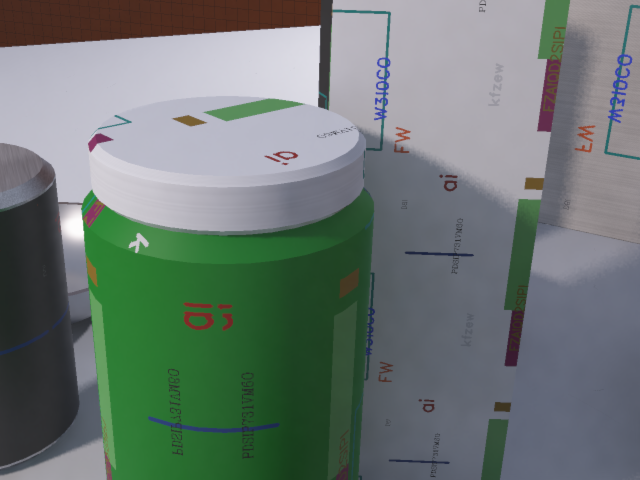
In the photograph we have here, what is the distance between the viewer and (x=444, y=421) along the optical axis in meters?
0.310

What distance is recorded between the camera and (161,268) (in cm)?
20.3

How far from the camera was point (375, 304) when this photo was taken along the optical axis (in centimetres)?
29.1

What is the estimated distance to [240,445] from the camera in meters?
0.223

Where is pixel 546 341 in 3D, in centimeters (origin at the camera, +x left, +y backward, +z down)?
(-11.2, -42.3, 5.0)

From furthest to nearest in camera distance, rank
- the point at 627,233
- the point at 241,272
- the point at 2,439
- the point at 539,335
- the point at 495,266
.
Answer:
the point at 627,233 → the point at 539,335 → the point at 2,439 → the point at 495,266 → the point at 241,272

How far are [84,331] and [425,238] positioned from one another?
0.209m

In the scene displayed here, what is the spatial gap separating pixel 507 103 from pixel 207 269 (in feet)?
0.372

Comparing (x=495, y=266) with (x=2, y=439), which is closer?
(x=495, y=266)

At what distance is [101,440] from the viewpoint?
1.127 ft

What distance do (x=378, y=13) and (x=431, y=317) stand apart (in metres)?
0.104

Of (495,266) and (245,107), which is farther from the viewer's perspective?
(495,266)

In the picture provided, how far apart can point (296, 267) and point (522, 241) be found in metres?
0.103

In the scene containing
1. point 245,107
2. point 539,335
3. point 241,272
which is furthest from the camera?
point 539,335

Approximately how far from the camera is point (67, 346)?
0.334 meters

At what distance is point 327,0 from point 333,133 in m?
0.209

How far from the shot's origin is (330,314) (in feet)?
0.720

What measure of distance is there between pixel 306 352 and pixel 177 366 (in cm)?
3.3

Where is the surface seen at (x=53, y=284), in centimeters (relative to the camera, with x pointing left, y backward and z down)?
(9.8, -31.6, 1.6)

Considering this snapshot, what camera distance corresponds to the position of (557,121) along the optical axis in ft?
1.735

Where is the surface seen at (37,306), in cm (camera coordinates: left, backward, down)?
(10.2, -30.9, 2.4)

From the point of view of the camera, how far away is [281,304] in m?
0.209
